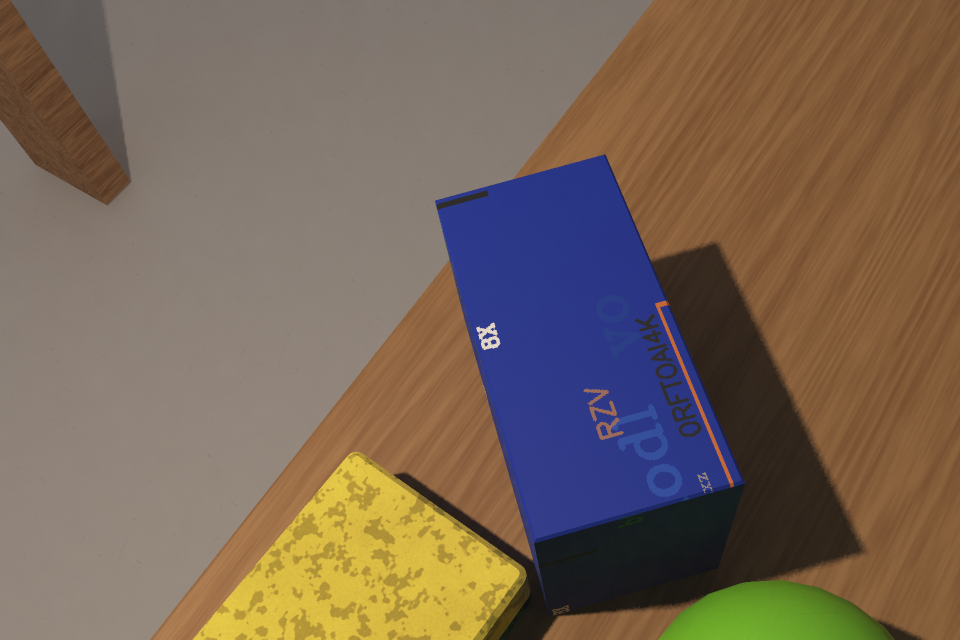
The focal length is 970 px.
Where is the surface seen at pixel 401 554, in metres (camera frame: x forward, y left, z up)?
(0.310, 0.025, -0.075)

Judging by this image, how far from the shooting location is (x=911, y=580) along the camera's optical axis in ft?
1.03

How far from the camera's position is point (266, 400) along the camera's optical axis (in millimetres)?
1393

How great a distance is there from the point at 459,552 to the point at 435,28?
1.56 m

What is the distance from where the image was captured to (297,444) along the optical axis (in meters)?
1.35

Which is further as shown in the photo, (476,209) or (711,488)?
(476,209)

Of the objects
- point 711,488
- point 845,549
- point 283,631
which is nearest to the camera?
point 711,488

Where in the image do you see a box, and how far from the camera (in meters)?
[589,386], 0.277 meters

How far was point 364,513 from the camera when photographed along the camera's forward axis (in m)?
0.32

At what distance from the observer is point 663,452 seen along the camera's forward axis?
265 mm

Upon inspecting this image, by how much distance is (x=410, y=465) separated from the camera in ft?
1.17

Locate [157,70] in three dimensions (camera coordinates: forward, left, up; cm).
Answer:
(177.1, 58.6, 45.4)

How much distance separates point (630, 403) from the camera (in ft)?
0.90

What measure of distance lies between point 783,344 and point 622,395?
116 mm

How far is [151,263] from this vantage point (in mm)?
1544

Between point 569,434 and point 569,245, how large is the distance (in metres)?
0.06

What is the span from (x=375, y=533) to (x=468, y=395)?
0.240 ft

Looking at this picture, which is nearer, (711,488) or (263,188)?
(711,488)
